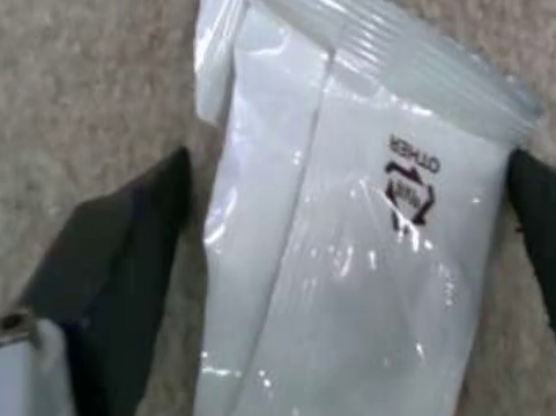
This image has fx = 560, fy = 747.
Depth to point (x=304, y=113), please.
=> 10.8cm.
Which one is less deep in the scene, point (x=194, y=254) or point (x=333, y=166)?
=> Point (x=333, y=166).
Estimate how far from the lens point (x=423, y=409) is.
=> 11.2cm.
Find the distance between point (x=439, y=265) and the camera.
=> 11.3cm.
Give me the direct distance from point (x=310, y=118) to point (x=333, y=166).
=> 0.8cm.
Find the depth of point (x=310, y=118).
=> 10.8cm.
